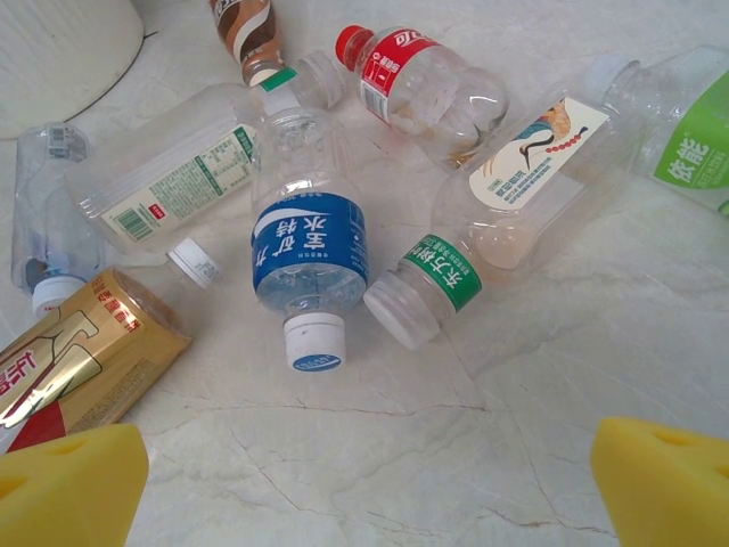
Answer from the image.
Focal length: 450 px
From the brown-label bottle at pixel (245, 29), is the gripper toward the right or left edge of the image?
right

Pretend the robot grabs the gold-label bottle at pixel (68, 353) and brings it to the blue-label bottle at pixel (308, 256). Does the gripper carry it left or right in the frame?
right

To get the green-collared bottle at pixel (501, 217) to the gold-label bottle at pixel (68, 353), which way does it have to go in the frame: down or up?
down

In this photo, which way must the white-label bottle at pixel (171, 182) travel vertically to reach the gold-label bottle at pixel (68, 353): up or down?
down

Thinking about the green-collared bottle at pixel (501, 217), would the brown-label bottle at pixel (245, 29) need to go farther away from the camera or closer to the camera to end up in the same spot?
closer

The brown-label bottle at pixel (245, 29) doesn't move. Which way, right or left, does the red-label bottle at pixel (427, 86) need to travel in the image to reach it?
left

one word, left or right: which side of the white-label bottle at pixel (171, 182) is the green-collared bottle at pixel (501, 217) on in the picture?
right

i need to know: does the blue-label bottle at pixel (308, 256) go farther from the camera or closer to the camera when it's moved to the brown-label bottle at pixel (245, 29)?
farther

